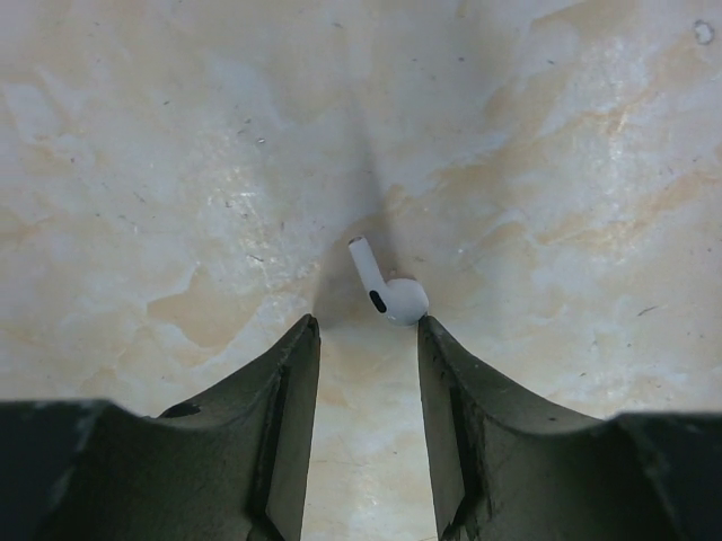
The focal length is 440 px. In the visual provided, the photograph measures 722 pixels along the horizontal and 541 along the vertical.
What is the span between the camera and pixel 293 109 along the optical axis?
4.88 inches

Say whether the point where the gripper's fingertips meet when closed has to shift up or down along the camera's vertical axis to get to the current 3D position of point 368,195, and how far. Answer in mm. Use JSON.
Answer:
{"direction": "up", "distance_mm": 42}

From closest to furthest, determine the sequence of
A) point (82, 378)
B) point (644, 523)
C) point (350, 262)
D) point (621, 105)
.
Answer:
point (644, 523), point (621, 105), point (350, 262), point (82, 378)

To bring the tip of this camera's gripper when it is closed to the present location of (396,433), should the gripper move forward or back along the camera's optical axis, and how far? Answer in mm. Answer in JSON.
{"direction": "forward", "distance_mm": 25}

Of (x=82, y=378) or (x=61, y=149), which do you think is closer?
(x=61, y=149)

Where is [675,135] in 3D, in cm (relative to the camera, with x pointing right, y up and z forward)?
(8.4, 3.7, 11.8)

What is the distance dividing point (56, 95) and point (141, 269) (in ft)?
0.19

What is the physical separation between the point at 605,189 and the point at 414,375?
0.09 metres

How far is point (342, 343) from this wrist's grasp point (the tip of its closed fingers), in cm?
1.4

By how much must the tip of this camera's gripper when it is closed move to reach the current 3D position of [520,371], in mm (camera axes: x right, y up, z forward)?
(54, -16, 7)

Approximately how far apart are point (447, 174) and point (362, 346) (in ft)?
0.22

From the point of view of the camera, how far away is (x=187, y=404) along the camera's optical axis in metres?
0.08

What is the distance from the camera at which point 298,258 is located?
0.473 feet

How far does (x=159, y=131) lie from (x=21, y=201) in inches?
2.25

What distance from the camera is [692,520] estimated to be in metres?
0.03

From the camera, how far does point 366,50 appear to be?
0.380 feet

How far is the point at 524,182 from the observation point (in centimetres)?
12.7

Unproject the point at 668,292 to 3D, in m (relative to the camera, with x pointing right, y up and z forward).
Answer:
(0.096, -0.007, 0.139)

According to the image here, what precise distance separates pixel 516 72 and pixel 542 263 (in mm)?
57

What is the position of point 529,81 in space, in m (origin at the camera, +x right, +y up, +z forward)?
(0.043, 0.050, 0.116)

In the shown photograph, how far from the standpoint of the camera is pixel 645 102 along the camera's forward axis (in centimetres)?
11.5

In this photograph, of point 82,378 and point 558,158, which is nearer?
point 558,158

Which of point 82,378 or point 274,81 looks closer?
point 274,81

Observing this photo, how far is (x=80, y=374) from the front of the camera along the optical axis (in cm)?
17.5

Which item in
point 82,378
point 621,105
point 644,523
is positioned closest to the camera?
point 644,523

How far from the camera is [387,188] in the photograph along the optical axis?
132mm

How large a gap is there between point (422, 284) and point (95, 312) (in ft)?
0.39
